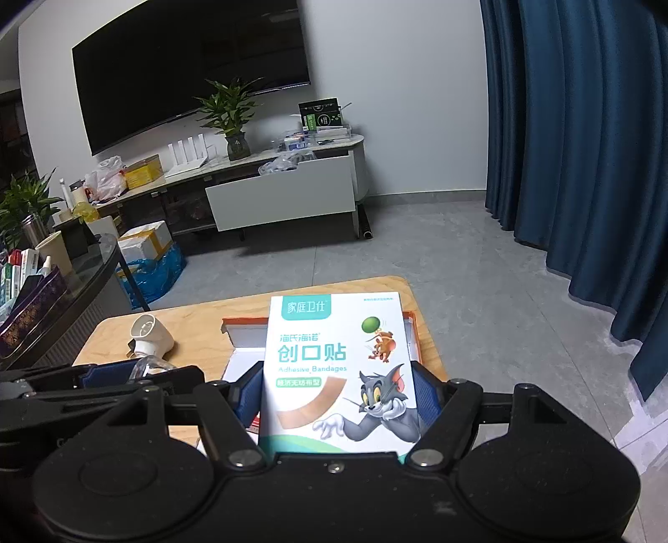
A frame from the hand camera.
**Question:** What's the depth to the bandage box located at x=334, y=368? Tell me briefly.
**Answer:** Depth: 131 millimeters.

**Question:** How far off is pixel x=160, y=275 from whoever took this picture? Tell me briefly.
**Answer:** Looks like 1220 millimeters.

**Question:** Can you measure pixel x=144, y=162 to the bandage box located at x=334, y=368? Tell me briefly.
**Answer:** Somewhere around 1696 millimeters.

